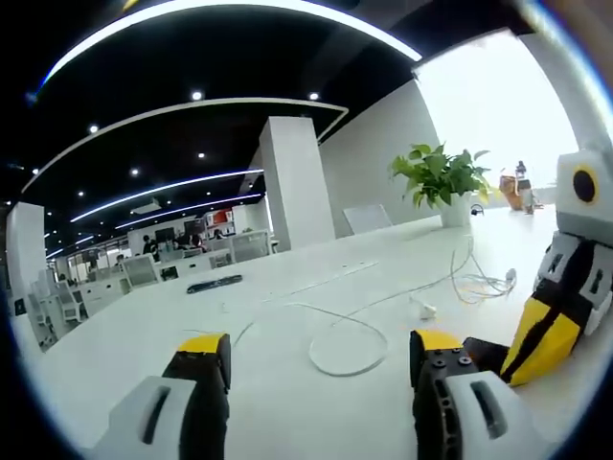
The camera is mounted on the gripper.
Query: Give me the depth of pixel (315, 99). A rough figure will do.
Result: 8 feet
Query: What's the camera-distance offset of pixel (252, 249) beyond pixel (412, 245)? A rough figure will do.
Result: 5 feet
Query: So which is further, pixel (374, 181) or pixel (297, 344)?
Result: pixel (374, 181)
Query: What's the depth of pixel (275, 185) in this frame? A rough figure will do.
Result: 9 feet
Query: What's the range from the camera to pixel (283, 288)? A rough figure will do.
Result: 1 foot
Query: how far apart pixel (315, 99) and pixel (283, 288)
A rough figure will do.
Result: 10 feet
